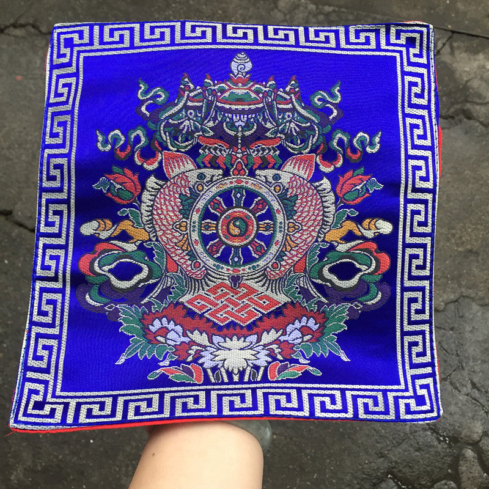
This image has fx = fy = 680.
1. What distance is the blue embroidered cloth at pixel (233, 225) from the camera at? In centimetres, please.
Roughly 38.1 cm from the viewpoint.
